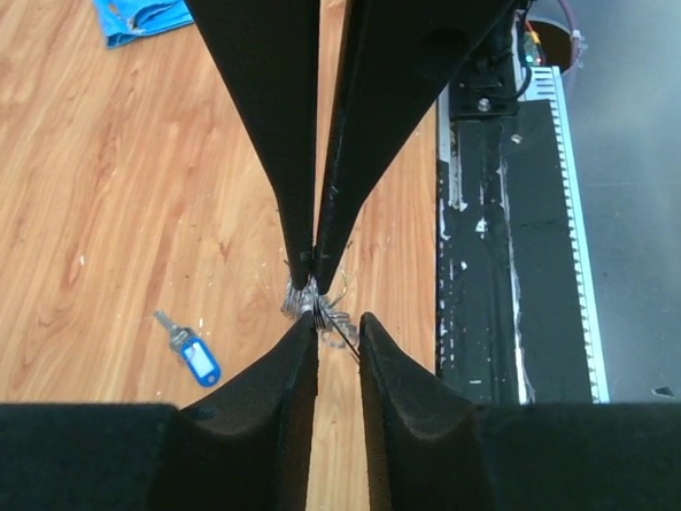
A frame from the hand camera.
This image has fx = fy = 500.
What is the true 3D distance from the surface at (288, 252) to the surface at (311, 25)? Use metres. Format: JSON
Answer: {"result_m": 0.056}
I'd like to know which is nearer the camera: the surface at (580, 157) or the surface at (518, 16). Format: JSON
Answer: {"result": "surface at (580, 157)"}
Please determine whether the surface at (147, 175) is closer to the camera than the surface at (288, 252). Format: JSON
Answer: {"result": false}
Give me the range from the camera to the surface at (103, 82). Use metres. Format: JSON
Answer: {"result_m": 0.613}
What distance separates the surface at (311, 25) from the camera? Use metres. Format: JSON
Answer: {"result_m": 0.067}
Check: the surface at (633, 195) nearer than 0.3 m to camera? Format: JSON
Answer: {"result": false}
